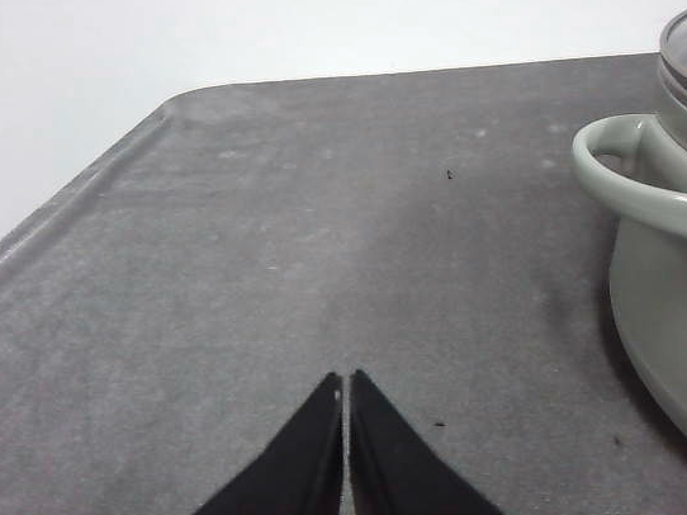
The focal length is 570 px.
closer one (point (375, 472), point (230, 138)) ... Point (375, 472)
point (517, 411) depth value ... 26.5 cm
point (230, 138) to point (446, 51) straight line ... 28.4 cm
camera-to-point (418, 360) distance ... 30.0 cm
point (325, 80) distance from lens ... 75.2 cm
